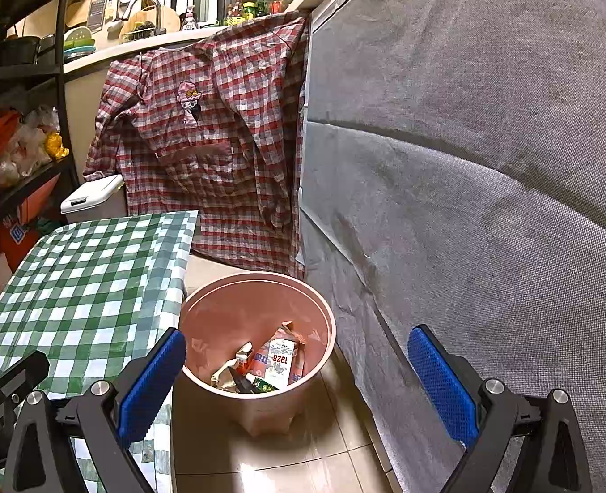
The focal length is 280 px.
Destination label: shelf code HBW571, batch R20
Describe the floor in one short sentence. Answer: The floor is covered in shiny beige tiles.
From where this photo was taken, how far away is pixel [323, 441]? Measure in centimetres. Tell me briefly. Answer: About 46.6 cm from the camera.
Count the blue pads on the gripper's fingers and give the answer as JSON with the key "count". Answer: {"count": 2}
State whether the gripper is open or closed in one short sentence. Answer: The gripper is open.
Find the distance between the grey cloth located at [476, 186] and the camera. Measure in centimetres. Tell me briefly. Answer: I'd say 15.5 cm.
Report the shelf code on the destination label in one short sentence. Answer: The shelf code is HBW571.
